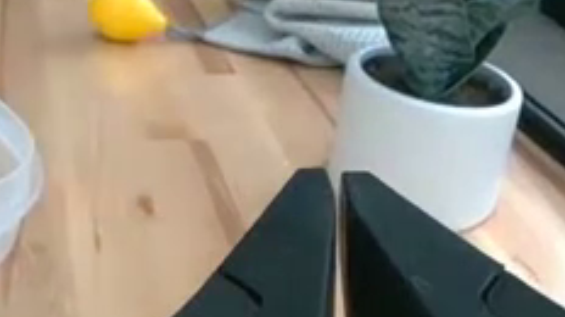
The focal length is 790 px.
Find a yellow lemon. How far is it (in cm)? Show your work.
Pixel: (127, 18)
Edge pixels: (92, 22), (155, 3)
Span in pixels = √((155 − 92)² + (22 − 3)²) = 66 px
True span ≈ 5.1 cm
Depth = focal length × true span / span in pixels = 790 × 5.1 / 66 = 61.0 cm
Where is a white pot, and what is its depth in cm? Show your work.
Pixel: (432, 145)
Edge pixels: (340, 121), (507, 155)
Span in pixels = √((507 − 340)² + (155 − 121)²) = 170 px
True span ≈ 9.2 cm
Depth = focal length × true span / span in pixels = 790 × 9.2 / 170 = 42.8 cm
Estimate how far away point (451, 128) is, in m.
0.41
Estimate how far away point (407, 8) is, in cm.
39.8
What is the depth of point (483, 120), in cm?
41.0
